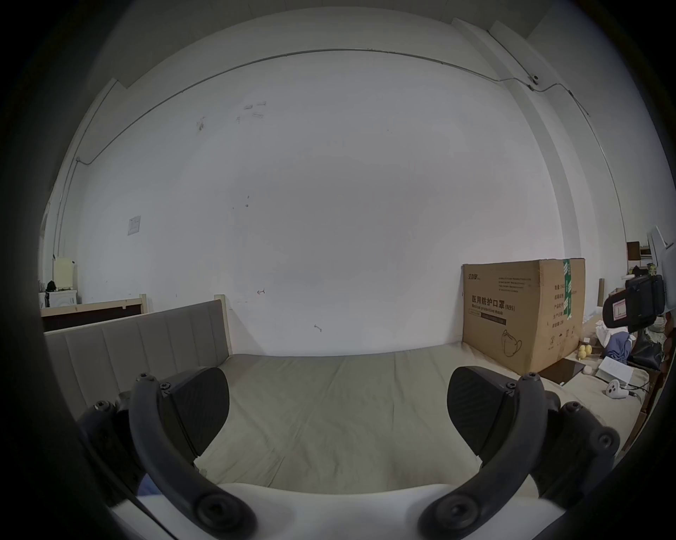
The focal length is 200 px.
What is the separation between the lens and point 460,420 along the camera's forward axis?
6.1cm

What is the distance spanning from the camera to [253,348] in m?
1.128

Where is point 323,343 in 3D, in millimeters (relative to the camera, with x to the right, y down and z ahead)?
(-91, 432, 1126)

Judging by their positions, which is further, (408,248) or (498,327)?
(408,248)

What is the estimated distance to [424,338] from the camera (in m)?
1.121

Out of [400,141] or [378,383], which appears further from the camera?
[400,141]

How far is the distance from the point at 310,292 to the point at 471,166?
4.794 ft

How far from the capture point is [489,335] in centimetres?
82.7

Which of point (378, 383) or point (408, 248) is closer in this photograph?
point (378, 383)

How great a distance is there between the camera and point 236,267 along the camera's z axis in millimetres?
1138

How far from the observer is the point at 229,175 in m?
1.146

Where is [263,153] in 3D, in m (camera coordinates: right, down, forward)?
(-0.510, -0.800, 1.147)

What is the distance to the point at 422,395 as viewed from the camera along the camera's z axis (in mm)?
614

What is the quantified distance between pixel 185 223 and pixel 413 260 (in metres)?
1.574

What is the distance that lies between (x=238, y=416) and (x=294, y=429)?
0.210 metres

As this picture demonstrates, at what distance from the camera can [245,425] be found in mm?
469

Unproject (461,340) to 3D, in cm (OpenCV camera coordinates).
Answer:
(80.6, 46.3, 110.3)

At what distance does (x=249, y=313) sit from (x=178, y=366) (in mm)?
559

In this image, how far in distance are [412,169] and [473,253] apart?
684mm

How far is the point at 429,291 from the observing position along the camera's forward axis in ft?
3.698

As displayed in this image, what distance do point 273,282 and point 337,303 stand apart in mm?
397
